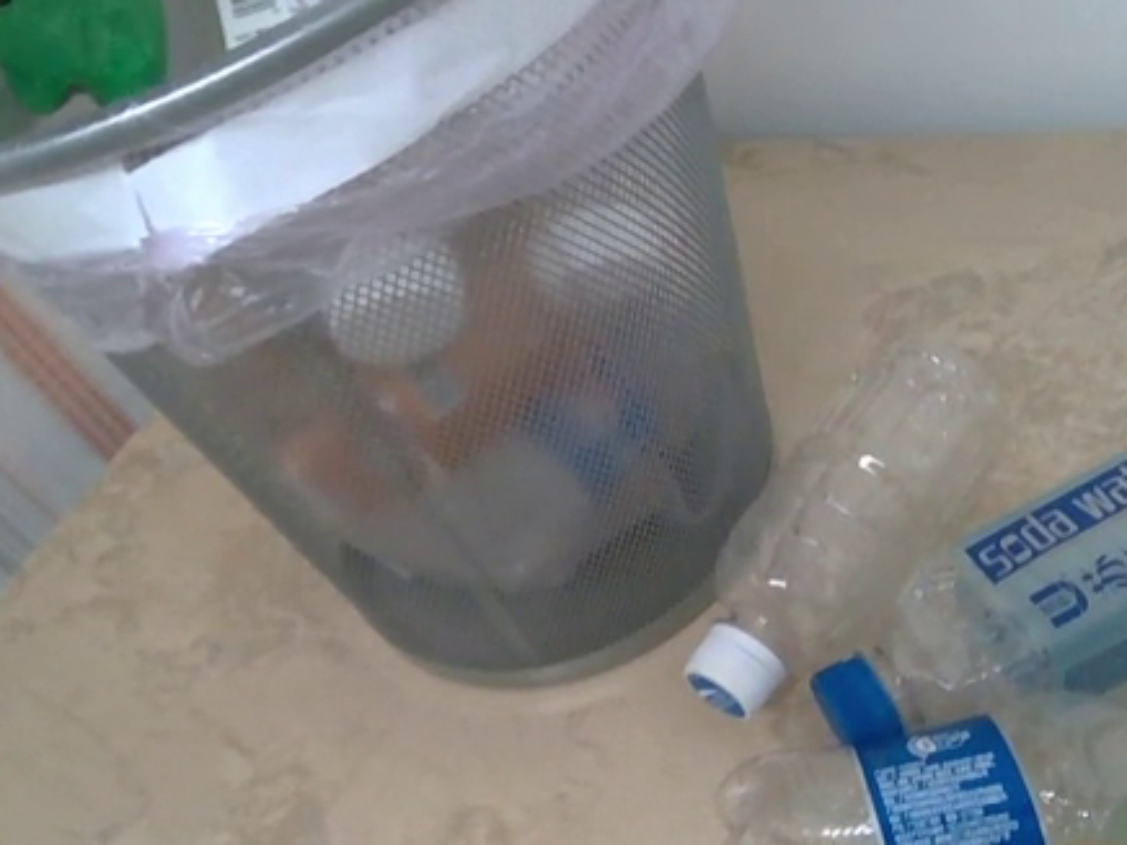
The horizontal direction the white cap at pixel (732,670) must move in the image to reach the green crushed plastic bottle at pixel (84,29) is left.
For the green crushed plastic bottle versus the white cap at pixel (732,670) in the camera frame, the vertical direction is up.
